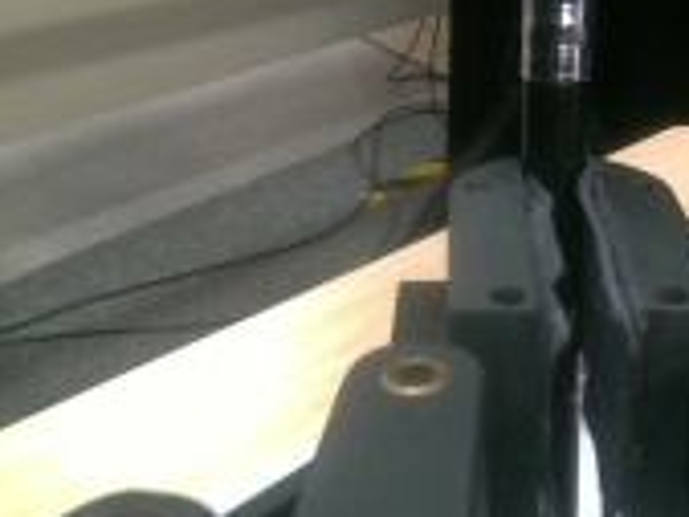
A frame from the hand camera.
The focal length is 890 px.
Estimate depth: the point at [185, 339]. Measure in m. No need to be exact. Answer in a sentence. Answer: It's about 1.5 m away.
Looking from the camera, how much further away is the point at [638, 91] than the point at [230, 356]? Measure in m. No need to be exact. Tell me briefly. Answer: Something like 0.9 m.
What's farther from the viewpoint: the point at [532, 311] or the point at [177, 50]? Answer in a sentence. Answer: The point at [177, 50] sits farther back.
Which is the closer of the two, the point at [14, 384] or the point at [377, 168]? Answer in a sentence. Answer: It's the point at [14, 384].
